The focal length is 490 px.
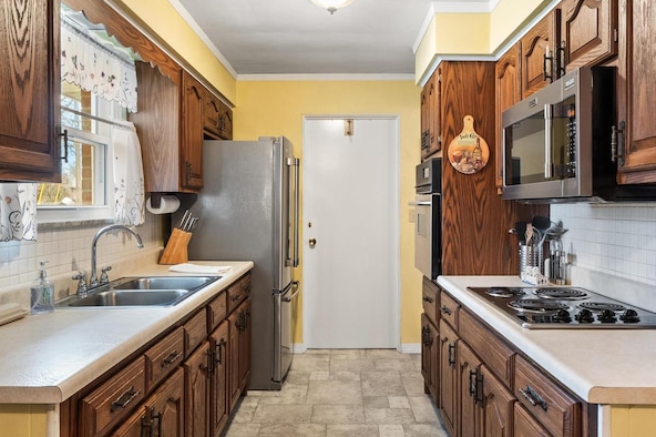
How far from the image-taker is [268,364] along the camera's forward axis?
132 inches

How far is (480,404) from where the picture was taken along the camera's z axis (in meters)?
1.92

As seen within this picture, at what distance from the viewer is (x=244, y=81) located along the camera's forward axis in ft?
13.9

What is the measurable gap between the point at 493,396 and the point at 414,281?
244cm

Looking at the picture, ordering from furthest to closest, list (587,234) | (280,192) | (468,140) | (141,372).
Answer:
(280,192)
(468,140)
(587,234)
(141,372)

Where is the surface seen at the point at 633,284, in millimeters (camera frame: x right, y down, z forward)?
(1178, 254, 1878)

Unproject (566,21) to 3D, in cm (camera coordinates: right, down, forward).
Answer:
(93, -76, 188)

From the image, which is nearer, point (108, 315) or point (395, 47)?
point (108, 315)

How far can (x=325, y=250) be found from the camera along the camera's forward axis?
430cm

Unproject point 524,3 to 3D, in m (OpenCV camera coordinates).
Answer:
(0.91, -0.99, 2.24)

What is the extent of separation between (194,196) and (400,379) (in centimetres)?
196

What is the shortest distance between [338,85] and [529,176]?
252 cm

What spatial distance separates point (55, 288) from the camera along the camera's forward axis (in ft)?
6.86

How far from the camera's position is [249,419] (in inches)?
115

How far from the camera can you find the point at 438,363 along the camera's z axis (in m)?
2.79

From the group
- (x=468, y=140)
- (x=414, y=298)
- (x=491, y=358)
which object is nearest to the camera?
(x=491, y=358)

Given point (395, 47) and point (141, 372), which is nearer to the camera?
point (141, 372)

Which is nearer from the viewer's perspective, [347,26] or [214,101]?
[347,26]

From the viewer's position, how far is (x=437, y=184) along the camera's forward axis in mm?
2792

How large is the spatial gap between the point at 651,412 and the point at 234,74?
3.77 m

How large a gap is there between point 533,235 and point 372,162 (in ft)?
6.40

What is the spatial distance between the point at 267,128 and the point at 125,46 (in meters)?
2.11

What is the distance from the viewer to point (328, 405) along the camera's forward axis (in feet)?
10.2
